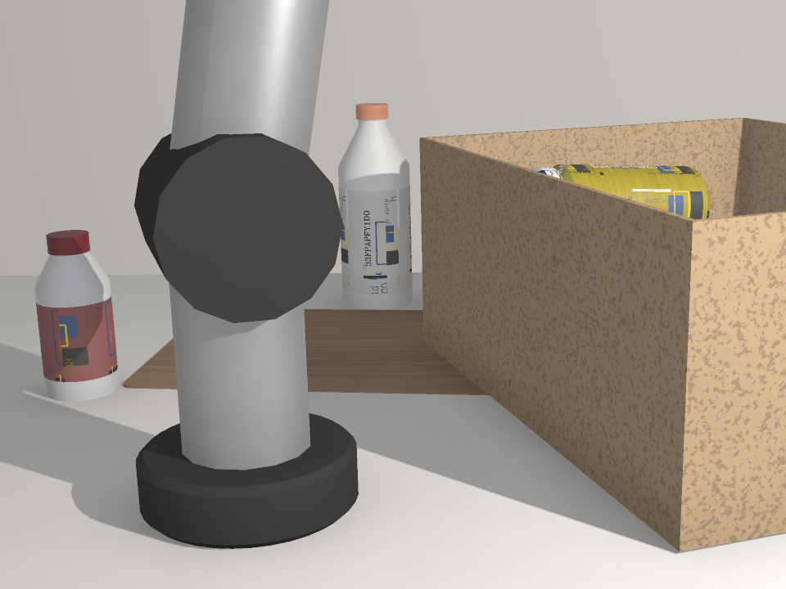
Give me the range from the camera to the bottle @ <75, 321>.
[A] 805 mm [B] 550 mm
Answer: A
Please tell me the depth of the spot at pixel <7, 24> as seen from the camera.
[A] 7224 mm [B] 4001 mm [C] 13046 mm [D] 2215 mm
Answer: B
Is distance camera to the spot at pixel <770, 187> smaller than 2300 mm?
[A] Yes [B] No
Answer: A
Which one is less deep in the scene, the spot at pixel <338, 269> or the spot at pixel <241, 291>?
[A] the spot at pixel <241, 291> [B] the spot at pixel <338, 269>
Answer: A
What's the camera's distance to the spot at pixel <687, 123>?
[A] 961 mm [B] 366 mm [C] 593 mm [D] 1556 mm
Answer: A
